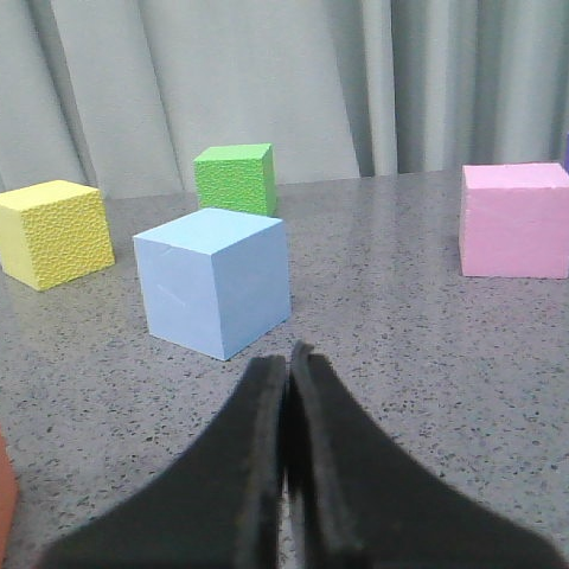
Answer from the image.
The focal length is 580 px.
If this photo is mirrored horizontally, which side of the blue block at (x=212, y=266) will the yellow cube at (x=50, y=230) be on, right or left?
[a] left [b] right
[b] right
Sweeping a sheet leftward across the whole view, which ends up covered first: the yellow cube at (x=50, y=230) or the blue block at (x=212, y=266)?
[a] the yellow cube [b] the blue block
[b] the blue block
